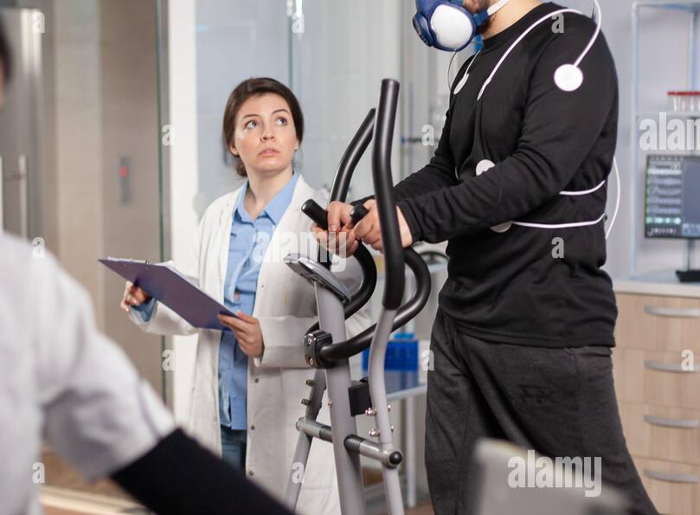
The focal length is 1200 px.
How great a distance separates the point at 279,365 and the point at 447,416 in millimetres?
432

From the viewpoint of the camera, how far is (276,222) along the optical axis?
7.92 feet

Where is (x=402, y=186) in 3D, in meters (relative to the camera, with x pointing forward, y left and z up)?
(2.04, -0.09, 0.12)

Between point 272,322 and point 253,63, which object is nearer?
point 272,322

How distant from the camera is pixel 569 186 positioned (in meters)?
1.93

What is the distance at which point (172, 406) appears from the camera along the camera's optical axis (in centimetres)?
308

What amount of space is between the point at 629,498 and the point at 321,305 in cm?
59

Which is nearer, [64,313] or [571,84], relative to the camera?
[64,313]

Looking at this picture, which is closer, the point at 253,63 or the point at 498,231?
the point at 498,231

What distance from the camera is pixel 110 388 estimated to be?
2.59 ft

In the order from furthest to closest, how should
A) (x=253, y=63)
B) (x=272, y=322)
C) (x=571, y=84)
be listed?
(x=253, y=63)
(x=272, y=322)
(x=571, y=84)

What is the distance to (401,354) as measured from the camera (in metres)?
3.88

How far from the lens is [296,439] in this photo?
2.40 meters

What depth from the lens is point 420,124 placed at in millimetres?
4168

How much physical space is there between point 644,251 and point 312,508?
7.74ft

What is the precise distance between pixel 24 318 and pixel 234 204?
1.76m

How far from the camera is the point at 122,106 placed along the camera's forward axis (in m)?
4.30

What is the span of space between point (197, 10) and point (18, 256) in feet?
8.44

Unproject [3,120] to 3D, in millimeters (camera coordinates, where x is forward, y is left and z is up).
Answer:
(3810, 1103, 436)

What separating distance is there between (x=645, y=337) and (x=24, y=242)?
3240 mm

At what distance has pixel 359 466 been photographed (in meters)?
1.96

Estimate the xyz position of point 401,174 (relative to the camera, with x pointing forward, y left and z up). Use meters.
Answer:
(4.17, -0.18, 0.29)

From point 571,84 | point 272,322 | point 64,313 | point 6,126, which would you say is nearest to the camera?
point 64,313
